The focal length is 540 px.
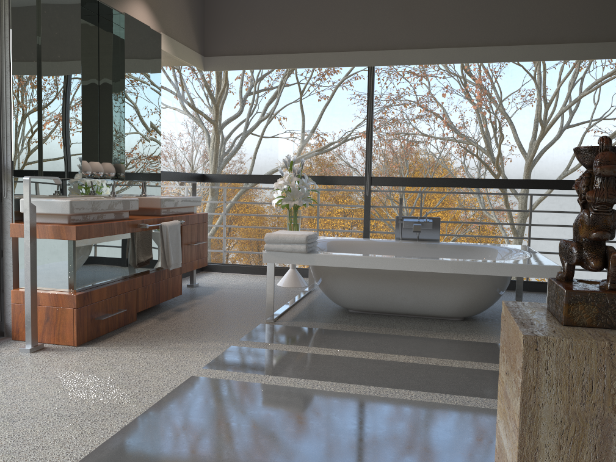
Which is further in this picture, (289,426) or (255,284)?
(255,284)

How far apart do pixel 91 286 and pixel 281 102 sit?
16.6 ft

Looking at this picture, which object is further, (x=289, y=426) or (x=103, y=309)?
(x=103, y=309)

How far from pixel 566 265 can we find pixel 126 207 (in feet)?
10.3

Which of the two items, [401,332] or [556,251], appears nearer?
[401,332]

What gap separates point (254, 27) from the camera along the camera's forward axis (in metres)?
5.65

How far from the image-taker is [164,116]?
22.8ft

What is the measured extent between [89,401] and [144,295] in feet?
5.06

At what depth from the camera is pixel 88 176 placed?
13.2ft

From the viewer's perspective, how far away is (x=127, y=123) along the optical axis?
14.4 ft

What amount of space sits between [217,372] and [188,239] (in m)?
1.95

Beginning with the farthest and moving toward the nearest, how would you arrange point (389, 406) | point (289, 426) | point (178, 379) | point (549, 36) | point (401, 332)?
1. point (549, 36)
2. point (401, 332)
3. point (178, 379)
4. point (389, 406)
5. point (289, 426)

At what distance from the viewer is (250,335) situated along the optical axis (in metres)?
3.48

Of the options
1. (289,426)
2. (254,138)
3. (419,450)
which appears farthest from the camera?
(254,138)

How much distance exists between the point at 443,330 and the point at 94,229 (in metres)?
2.37

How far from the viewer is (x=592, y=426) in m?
0.98

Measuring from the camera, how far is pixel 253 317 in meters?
3.99

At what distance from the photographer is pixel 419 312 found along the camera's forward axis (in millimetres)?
3990

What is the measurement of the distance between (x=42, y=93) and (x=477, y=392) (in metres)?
3.10

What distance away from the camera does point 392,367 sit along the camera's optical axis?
2926mm

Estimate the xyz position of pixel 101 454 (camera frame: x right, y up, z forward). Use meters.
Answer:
(-0.73, -0.79, 1.93)

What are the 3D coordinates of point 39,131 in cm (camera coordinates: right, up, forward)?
(-171, 63, 344)

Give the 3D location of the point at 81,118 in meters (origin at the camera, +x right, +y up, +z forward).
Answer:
(-1.60, 0.79, 3.81)
